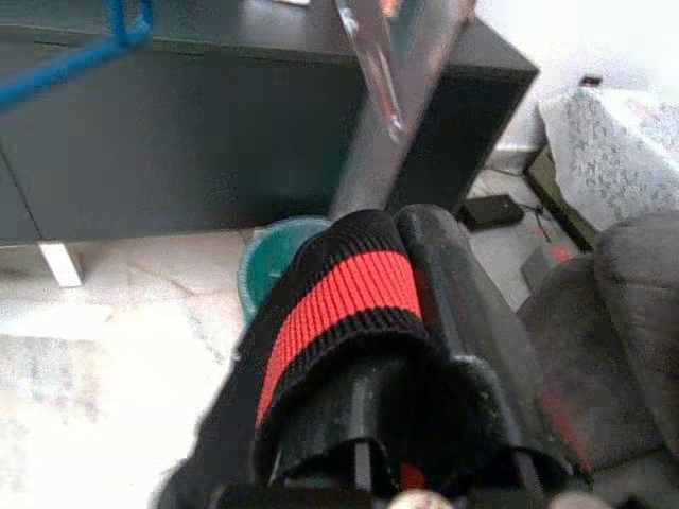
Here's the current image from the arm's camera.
<question>Along the viewing direction, how far away is point (224, 468)? A rough figure will do. Don't use digits.</question>
<answer>Ten centimetres.</answer>
<question>I'd like the distance from the camera to point (578, 246). A rough figure will do. Don't use digits.</question>
<answer>One hundred twenty-five centimetres.</answer>
<question>Point (671, 481) closer than 70 centimetres to the lens?</question>
<answer>Yes.</answer>
